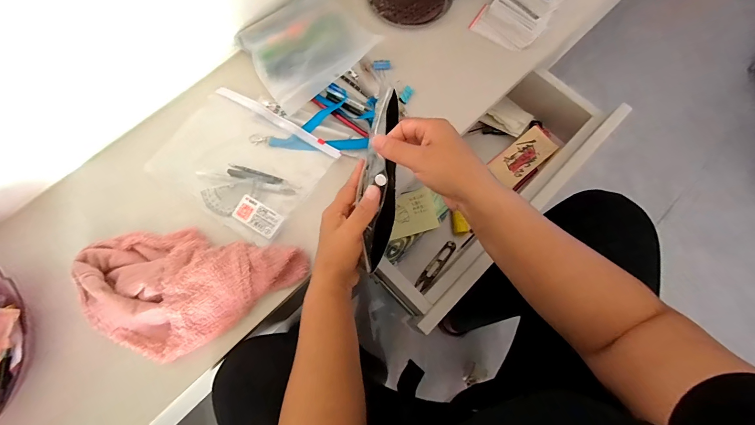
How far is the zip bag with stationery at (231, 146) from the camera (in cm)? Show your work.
Opposite edges: (183, 122), (296, 206)
True size: about 20.5 cm
Apparent size = sqrt((296 - 183)^2 + (206 - 122)^2) = 141 px
Focal length: about 340 px
Distance from the camera = focal length * true size / apparent size = 340 * 20.5 / 141 = 49.4 cm
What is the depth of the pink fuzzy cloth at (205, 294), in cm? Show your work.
Opposite edges: (88, 320), (301, 249)
True size: about 27.1 cm
Apparent size = sqrt((301 - 88)^2 + (320 - 249)^2) = 225 px
Distance from the camera = focal length * true size / apparent size = 340 * 27.1 / 225 = 41.0 cm
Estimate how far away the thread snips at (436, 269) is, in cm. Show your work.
Opposite edges: (452, 241), (419, 291)
True size: about 10.4 cm
Apparent size = sqrt((452 - 419)^2 + (291 - 241)^2) = 60 px
Distance from the camera = focal length * true size / apparent size = 340 * 10.4 / 60 = 58.9 cm
